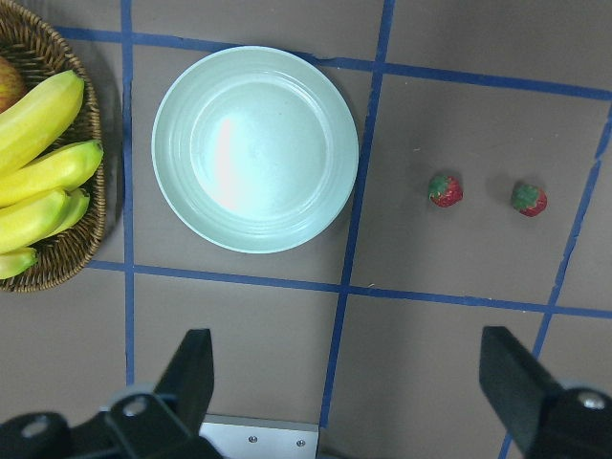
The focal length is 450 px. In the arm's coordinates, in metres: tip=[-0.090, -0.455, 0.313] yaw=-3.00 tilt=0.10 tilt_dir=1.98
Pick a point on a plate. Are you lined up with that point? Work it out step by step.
Plate: at (255, 145)
Where the gripper would land: (323, 176)
Offset right in the picture ≈ -0.066 m
Offset up in the picture ≈ 0.031 m
Picture right, in the arm's axes = (cos(yaw), sin(yaw)) = (cos(-3.00), sin(-3.00)) = (-0.990, -0.141)
Picture up, in the arm's axes = (-sin(yaw), cos(yaw)) = (0.141, -0.990)
Move = offset right * picture right + offset up * picture up = -0.066 * (-0.990, -0.141) + 0.031 * (0.141, -0.990) = (0.070, -0.021) m
Target = tip + move = (-0.090, -0.455) + (0.070, -0.021) = (-0.020, -0.476) m
Length of the move = sqrt(0.070^2 + (-0.021)^2) = 0.073 m
Lined up (within 0.02 m)? 0.073 >= 0.02, so no
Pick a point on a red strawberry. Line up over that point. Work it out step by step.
Red strawberry: at (445, 190)
Where the gripper would land: (323, 176)
Offset right in the picture ≈ 0.118 m
Offset up in the picture ≈ -0.014 m
Picture right, in the arm's axes = (cos(yaw), sin(yaw)) = (cos(-3.00), sin(-3.00)) = (-0.990, -0.141)
Picture up, in the arm's axes = (-sin(yaw), cos(yaw)) = (0.141, -0.990)
Move = offset right * picture right + offset up * picture up = 0.118 * (-0.990, -0.141) + (-0.014) * (0.141, -0.990) = (-0.119, -0.003) m
Target = tip + move = (-0.090, -0.455) + (-0.119, -0.003) = (-0.209, -0.458) m
Length of the move = sqrt((-0.119)^2 + (-0.003)^2) = 0.119 m
Already lined up (within 0.02 m)? 0.119 >= 0.02, so no
